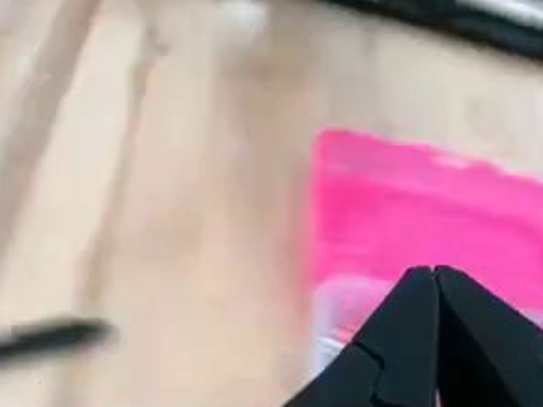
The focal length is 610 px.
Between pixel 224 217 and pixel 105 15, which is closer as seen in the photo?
pixel 224 217

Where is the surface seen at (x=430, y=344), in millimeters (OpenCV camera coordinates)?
(19, 17, 72)

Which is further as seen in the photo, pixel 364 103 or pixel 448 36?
pixel 448 36

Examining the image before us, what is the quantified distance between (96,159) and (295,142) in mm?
136

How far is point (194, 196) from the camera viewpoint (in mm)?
379

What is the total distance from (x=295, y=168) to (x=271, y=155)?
0.063 ft

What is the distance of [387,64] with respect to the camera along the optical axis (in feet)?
1.818

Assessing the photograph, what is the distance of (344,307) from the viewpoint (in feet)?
1.067

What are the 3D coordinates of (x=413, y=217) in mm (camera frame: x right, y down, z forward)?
(100, 10, 415)

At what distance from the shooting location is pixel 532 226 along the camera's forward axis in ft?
1.439

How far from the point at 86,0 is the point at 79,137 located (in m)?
0.153

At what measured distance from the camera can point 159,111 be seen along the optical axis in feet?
1.388

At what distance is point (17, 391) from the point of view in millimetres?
278

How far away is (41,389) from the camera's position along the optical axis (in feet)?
0.923

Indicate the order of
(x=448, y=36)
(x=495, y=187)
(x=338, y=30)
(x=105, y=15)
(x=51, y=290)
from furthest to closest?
(x=448, y=36), (x=338, y=30), (x=105, y=15), (x=495, y=187), (x=51, y=290)

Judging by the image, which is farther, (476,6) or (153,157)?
(476,6)

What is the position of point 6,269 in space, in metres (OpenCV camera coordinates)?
(-0.125, 0.031, 0.315)

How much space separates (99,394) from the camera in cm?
28.5

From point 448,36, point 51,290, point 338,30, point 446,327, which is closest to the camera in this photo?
point 446,327

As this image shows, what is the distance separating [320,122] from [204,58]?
0.102 meters

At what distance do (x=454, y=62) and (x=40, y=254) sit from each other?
1.435ft

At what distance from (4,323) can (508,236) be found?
32.2 centimetres

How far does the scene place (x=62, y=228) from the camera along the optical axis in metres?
0.339
